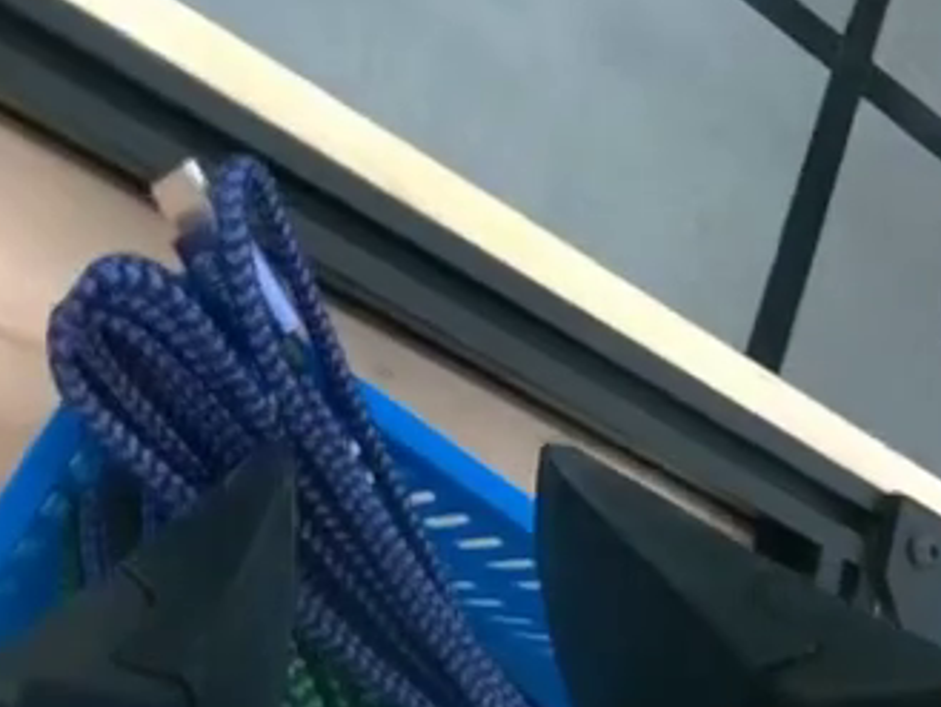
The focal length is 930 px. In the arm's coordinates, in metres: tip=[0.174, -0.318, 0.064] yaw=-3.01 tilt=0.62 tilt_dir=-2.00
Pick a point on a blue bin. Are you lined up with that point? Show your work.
Blue bin: at (1, 579)
Where the gripper would land if lowered vertically: (387, 484)
Offset right in the picture ~ -0.045 m
Offset up in the picture ~ -0.012 m
Picture right, in the arm's axes = (cos(yaw), sin(yaw)) = (cos(-3.01), sin(-3.01)) = (-0.991, -0.131)
Picture up, in the arm's axes = (-sin(yaw), cos(yaw)) = (0.131, -0.991)
Move = offset right * picture right + offset up * picture up = -0.045 * (-0.991, -0.131) + (-0.012) * (0.131, -0.991) = (0.043, 0.018) m
Goal = tip + move = (0.174, -0.318) + (0.043, 0.018) = (0.217, -0.300) m
Distance to move = sqrt(0.043**2 + 0.018**2) = 0.047 m
Lined up (within 0.02 m)? 0.047 >= 0.02, so no
